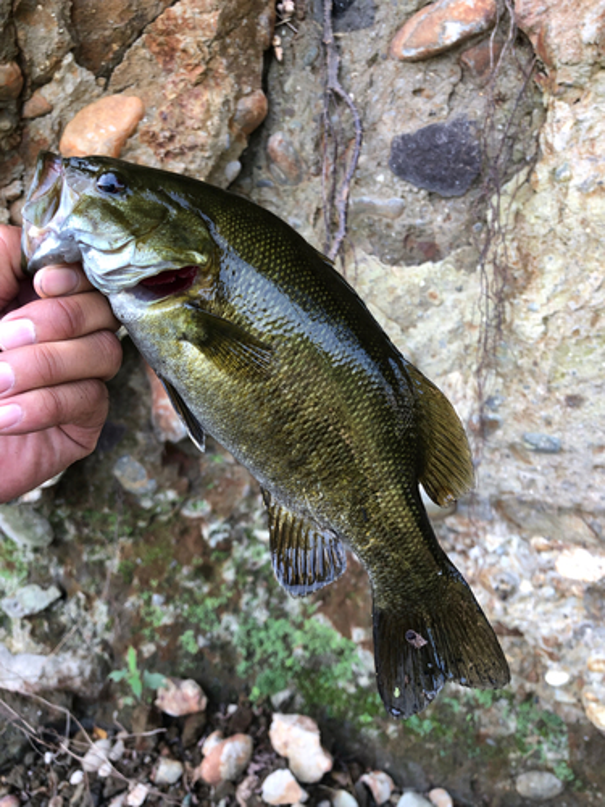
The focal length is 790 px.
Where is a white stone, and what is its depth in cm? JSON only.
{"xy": [300, 746], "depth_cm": 50.8}
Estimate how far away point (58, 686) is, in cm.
53.2
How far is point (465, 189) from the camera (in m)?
0.459
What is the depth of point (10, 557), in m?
0.531
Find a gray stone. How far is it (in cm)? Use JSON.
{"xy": [438, 157], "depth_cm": 45.8}
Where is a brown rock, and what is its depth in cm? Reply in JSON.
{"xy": [102, 126], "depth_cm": 44.1}
